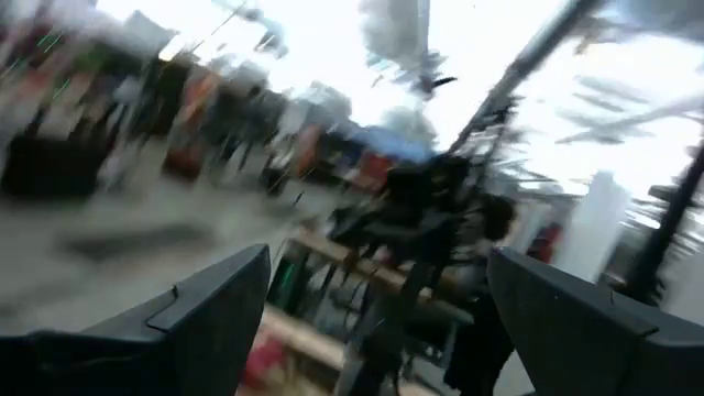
**Question:** How far back from the lens is the point at 80,257? No need to be exact.
**Answer:** It's 2.4 meters away.

**Question:** State how much farther from the camera the point at 178,229 is than the point at 271,349. No need to be exact.
**Answer:** 2.8 meters behind.

**Question:** What's farther from the viewpoint: the point at 228,254 or the point at 24,178?
**Answer:** That's the point at 228,254.

**Question:** Distance from the point at 228,254 to the point at 518,70? No need to be exact.
**Answer:** 2.9 meters

**Question:** How far off is the point at 136,265 from whoever took this picture? No need to be exact.
**Answer:** Roughly 2.5 meters.

